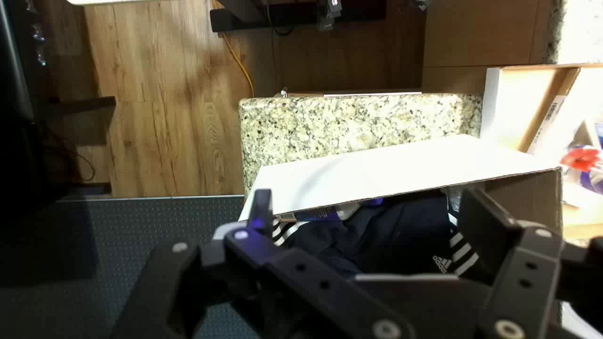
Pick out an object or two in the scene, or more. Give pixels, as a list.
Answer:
- blue-labelled bottle [318,215]

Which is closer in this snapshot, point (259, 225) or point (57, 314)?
point (259, 225)

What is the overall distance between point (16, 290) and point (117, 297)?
48.7 cm

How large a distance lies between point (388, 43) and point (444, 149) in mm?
986

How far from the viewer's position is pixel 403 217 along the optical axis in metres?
0.545

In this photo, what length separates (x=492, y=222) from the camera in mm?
134

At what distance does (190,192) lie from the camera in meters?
1.597

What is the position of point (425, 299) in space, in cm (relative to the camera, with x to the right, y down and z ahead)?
(3.2, 3.4, 9.0)

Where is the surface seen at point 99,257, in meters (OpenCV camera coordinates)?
(-0.981, 0.422, 1.661)

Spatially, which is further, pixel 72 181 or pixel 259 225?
pixel 72 181

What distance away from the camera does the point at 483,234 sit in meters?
0.141

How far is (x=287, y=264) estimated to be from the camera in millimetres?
93

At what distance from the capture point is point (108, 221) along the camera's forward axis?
160.8 centimetres

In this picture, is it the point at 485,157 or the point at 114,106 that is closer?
the point at 485,157

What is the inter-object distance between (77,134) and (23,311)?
98.0 cm

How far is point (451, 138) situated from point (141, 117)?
1.324 meters

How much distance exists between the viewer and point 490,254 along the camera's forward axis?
136 millimetres

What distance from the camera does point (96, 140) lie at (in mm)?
1531
